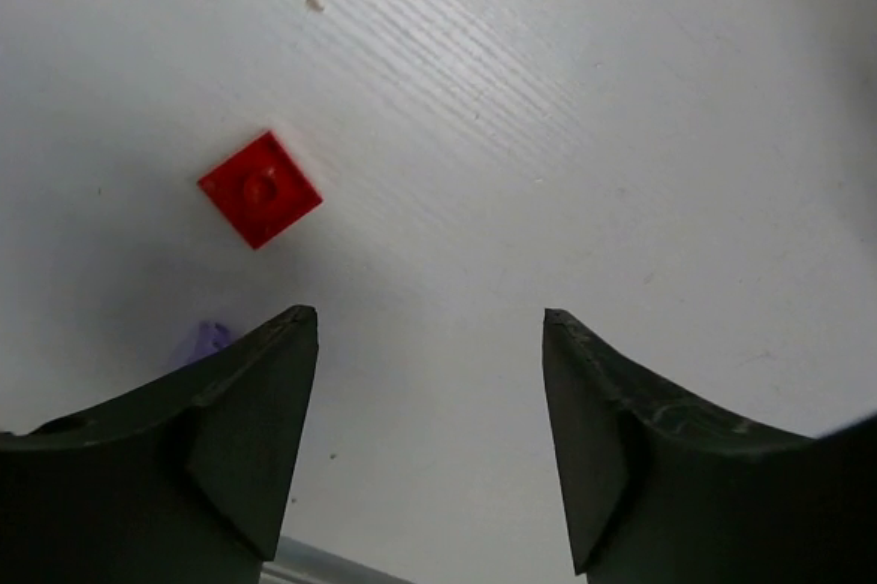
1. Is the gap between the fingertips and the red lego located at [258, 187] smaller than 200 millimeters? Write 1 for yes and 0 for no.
1
